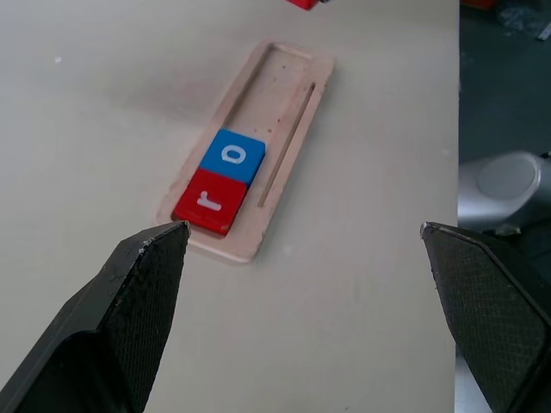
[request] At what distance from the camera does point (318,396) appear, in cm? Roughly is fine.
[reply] The camera is 16 cm from point (318,396).
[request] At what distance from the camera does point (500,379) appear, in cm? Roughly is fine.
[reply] The camera is 7 cm from point (500,379).
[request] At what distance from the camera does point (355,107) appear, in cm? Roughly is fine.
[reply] The camera is 24 cm from point (355,107).
